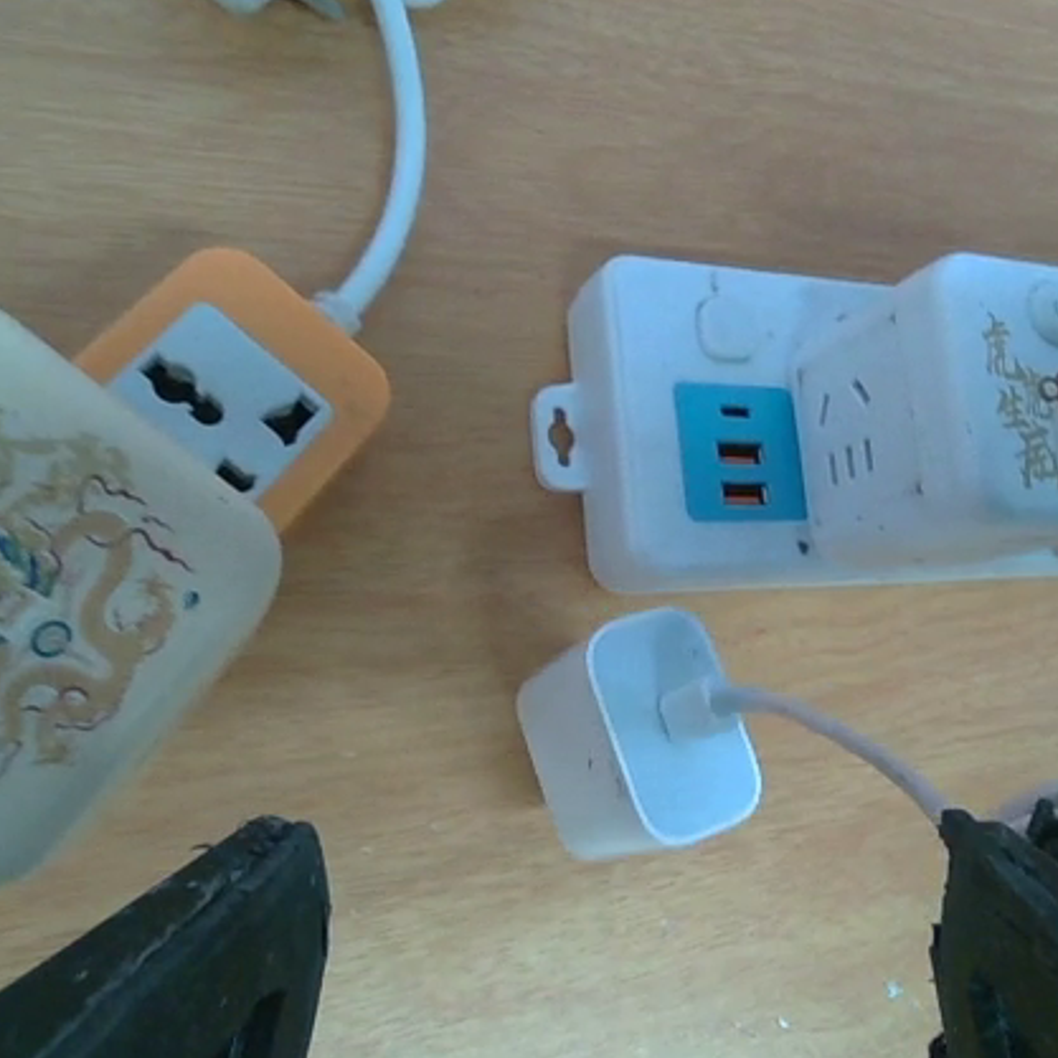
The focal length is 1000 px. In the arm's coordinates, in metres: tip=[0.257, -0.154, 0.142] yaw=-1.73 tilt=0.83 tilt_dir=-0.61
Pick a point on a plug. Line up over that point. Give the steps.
Plug: at (633, 782)
Where the gripper would land: (362, 830)
Gap right in the image ≈ 0.037 m
Gap up in the image ≈ 0.010 m
Image right, in the arm's axes = (cos(yaw), sin(yaw)) = (cos(-1.73), sin(-1.73)) = (-0.159, -0.987)
Image up, in the arm's axes = (-sin(yaw), cos(yaw)) = (0.987, -0.159)
Move = gap right × image right + gap up × image up = 0.037 × (-0.159, -0.987) + 0.010 × (0.987, -0.159) = (0.004, -0.038) m
Goal = tip + move = (0.257, -0.154) + (0.004, -0.038) = (0.261, -0.192) m
Distance to move = √(0.004² + (-0.038)²) = 0.038 m
Lined up before the move (within 0.02 m)? 0.038 ≥ 0.02, so no
